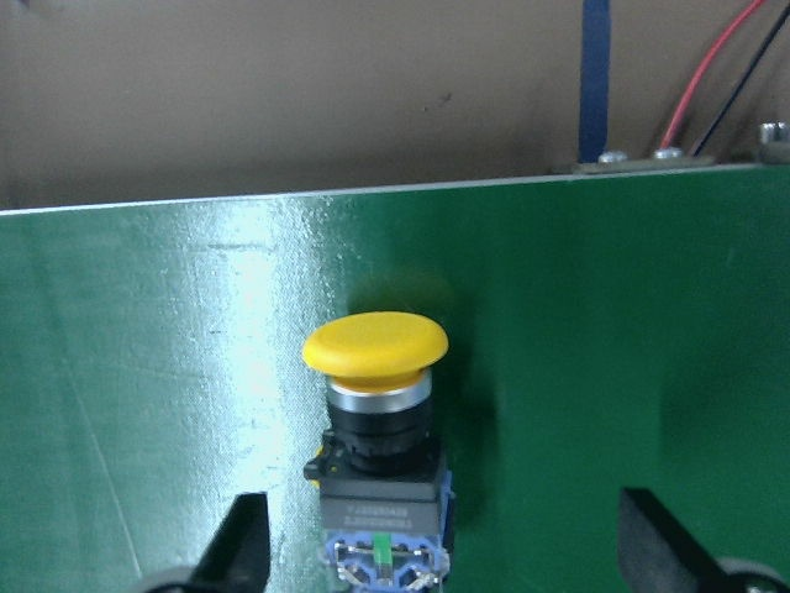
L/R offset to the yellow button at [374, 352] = 0.7 inches left
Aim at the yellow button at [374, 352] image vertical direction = up
